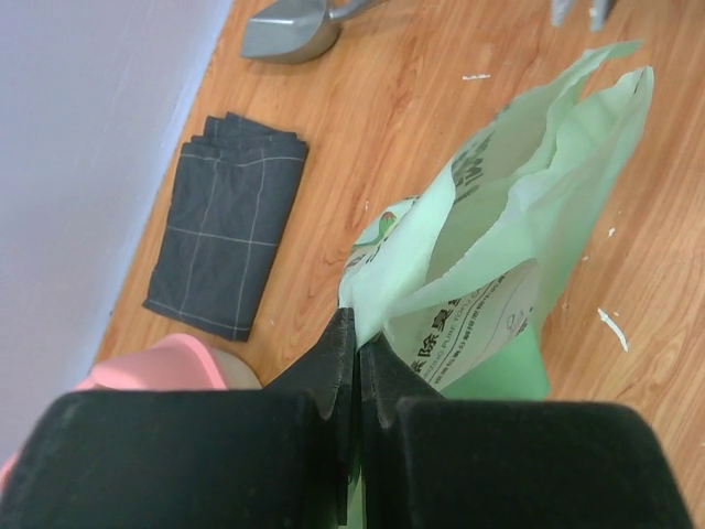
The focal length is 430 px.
**Depth of point [369, 27] from the viewer? I need it in meters. Format: JSON**
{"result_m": 0.471}

**Estimate the depth separation of point [116, 288] relative to point [603, 140]. I need it in meters. Format: JSON**
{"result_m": 0.508}

**How far is point [182, 506] from me, looking through this camera? I need it in meters. Format: JSON**
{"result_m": 0.029}

**What's the range from the camera to point [362, 399]? I need it in meters. Format: JSON**
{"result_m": 0.079}

**Find the depth of point [251, 19]. I need it in meters. Format: JSON**
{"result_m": 0.530}

**i need the depth for point [107, 371]
I need it in meters. Format: JSON**
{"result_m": 0.356}

